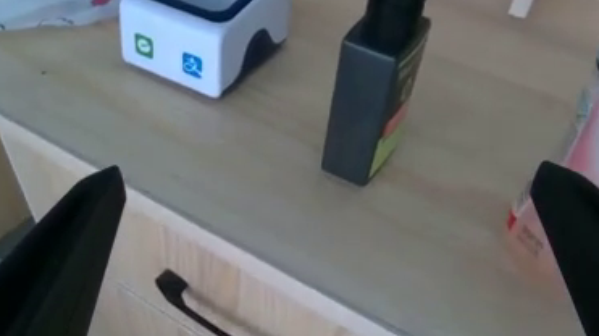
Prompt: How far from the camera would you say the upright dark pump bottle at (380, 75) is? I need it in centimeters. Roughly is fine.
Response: 29 cm.

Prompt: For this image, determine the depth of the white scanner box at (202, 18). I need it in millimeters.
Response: 384 mm.

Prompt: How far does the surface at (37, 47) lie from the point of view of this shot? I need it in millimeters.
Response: 443 mm.

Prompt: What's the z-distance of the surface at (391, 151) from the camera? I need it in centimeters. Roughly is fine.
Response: 37 cm.

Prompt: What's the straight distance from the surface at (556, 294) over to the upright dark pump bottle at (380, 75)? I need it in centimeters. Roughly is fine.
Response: 17 cm.

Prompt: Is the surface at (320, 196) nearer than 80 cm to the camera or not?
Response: Yes.

